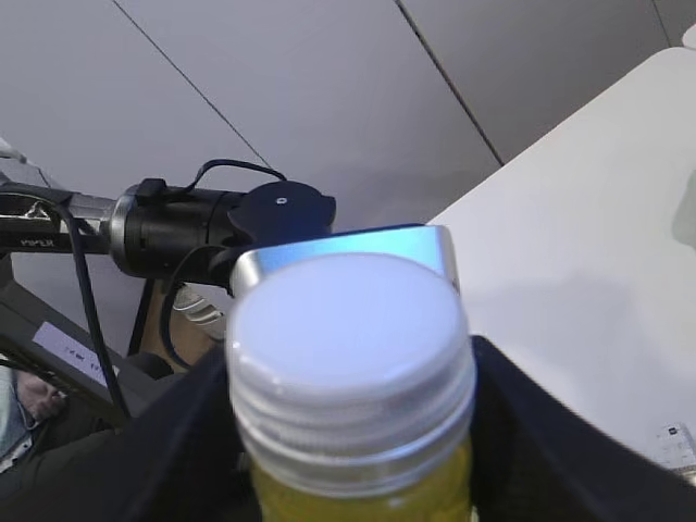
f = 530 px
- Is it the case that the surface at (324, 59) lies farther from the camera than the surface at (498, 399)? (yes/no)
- yes
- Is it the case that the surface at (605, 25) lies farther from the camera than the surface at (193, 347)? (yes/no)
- no
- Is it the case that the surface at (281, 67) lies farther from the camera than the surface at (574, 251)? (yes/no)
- yes
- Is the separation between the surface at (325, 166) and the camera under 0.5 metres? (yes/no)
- no
